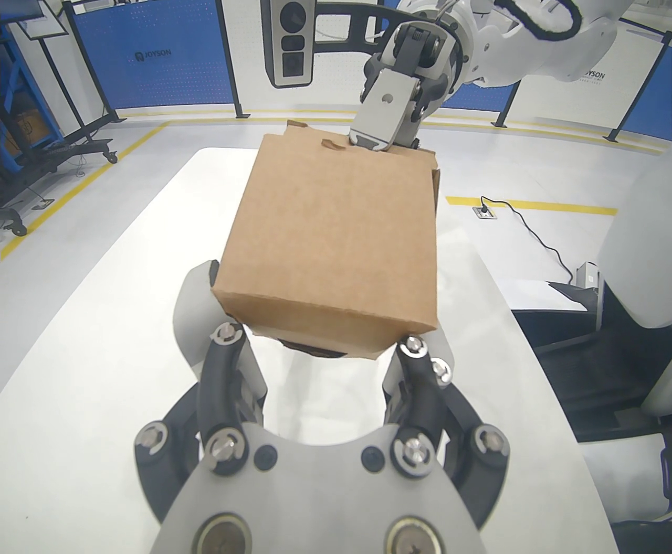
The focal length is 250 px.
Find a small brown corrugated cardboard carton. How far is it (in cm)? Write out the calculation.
Position in the image: (329, 256)
Endpoints: (234, 222), (436, 266)
Size in pixels = √((436 − 234)² + (266 − 222)²) = 207 px
Actual size ≈ 7.9 cm
Distance = focal length × actual size ÷ size in pixels = 250 × 7.9 ÷ 207 = 9.5 cm
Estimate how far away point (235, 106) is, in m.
2.651
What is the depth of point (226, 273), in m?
0.087
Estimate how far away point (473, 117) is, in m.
2.701
